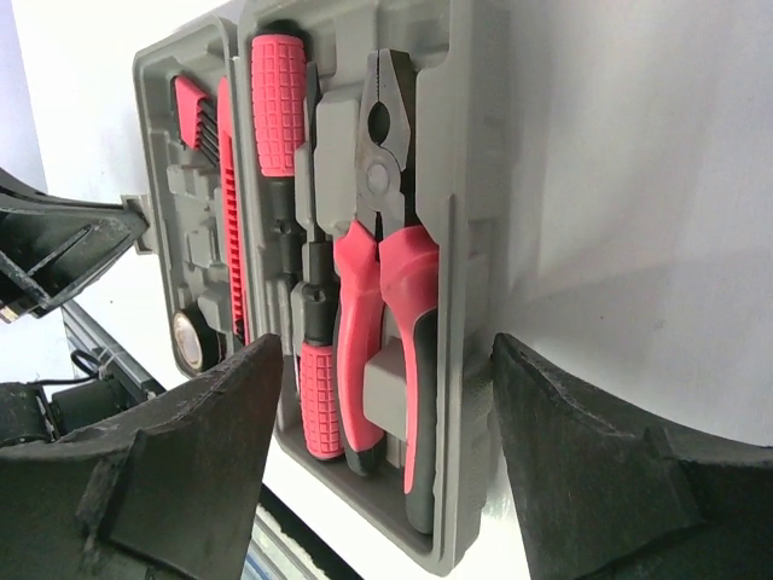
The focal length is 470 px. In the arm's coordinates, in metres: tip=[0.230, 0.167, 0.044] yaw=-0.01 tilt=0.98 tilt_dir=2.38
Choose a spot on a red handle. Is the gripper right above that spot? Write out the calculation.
Red handle: at (278, 53)
Spot straight below the gripper: (400, 337)
Gap right in the image ≈ -0.076 m
Gap up in the image ≈ 0.094 m
Image right, in the arm's axes = (cos(yaw), sin(yaw)) = (cos(-0.01), sin(-0.01)) = (1.000, -0.010)
Image up, in the arm's axes = (-sin(yaw), cos(yaw)) = (0.010, 1.000)
Move = gap right × image right + gap up × image up = -0.076 × (1.000, -0.010) + 0.094 × (0.010, 1.000) = (-0.075, 0.095) m
New position = tip + move = (0.230, 0.167) + (-0.075, 0.095) = (0.155, 0.262) m
Distance to move = √((-0.075)² + 0.095²) = 0.121 m
Lined up (within 0.02 m)? 0.121 ≥ 0.02, so no
